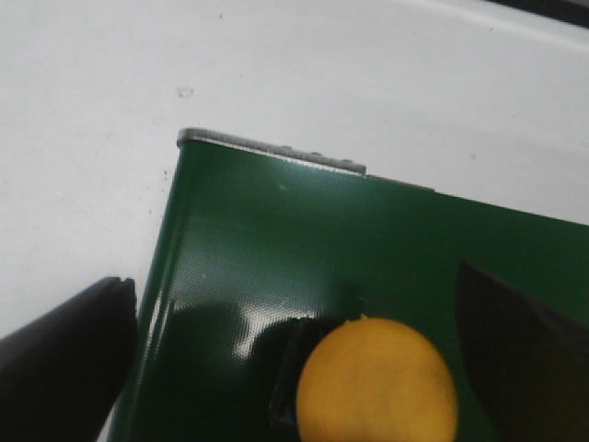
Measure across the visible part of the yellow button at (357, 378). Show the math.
True size ≈ 3.8 cm
Edge pixels: (299, 378), (452, 378)
Size in the image = 452 − 299 = 153 px
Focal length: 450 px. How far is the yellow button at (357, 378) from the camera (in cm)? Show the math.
Depth = focal length × true size / size in the image = 450 × 3.8 / 153 = 11.2 cm
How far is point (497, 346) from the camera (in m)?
0.090
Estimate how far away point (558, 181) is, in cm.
29.0
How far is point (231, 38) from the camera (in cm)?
28.0
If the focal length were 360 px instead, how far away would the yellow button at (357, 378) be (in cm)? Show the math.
Depth = focal length × true size / size in the image = 360 × 3.8 / 153 = 8.9 cm
